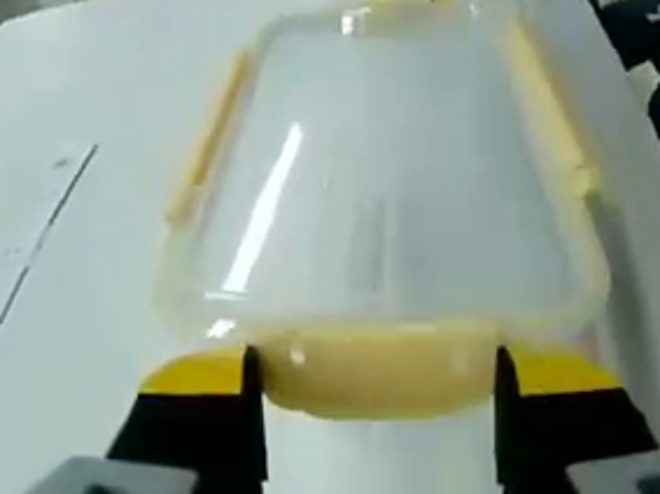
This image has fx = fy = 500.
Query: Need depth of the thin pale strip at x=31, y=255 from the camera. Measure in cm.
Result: approximately 42.0 centimeters
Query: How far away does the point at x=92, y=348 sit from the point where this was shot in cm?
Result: approximately 34.8 centimeters
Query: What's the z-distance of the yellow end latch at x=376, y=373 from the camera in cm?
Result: approximately 11.7 centimeters
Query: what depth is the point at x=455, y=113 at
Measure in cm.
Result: approximately 17.3 centimeters
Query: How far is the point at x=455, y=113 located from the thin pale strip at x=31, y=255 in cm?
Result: approximately 42.4 centimeters
